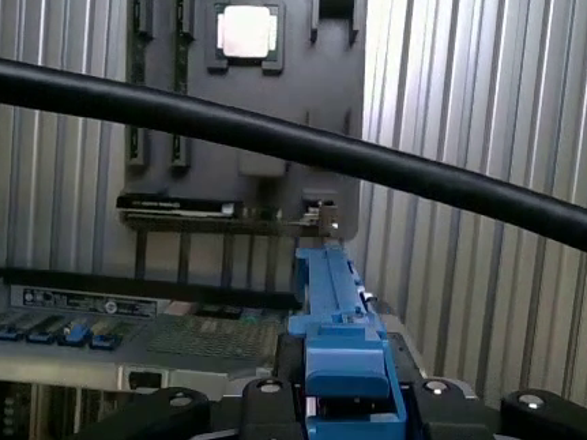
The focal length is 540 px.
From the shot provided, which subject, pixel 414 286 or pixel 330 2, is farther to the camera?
pixel 414 286

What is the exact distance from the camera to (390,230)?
0.475m

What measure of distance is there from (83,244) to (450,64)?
0.360m

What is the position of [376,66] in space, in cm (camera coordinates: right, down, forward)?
(7.2, -13.4, 46.3)

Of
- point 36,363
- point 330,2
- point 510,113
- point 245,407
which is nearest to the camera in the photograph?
point 245,407

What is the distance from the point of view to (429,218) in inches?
18.64

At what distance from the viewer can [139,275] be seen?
1.575 feet

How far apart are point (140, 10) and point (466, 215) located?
0.327m

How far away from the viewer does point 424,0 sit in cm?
45.7

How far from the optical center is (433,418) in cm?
10.0

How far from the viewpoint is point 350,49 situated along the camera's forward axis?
0.458 metres

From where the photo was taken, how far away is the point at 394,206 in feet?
1.552

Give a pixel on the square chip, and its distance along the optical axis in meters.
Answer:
[247,30], 0.442 meters

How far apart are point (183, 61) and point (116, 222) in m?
0.153

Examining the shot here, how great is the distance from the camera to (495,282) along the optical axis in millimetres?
480

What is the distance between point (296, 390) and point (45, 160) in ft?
1.400

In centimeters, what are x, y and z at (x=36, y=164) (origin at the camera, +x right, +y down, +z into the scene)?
(-22.8, -5.0, 47.5)

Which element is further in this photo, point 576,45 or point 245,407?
point 576,45
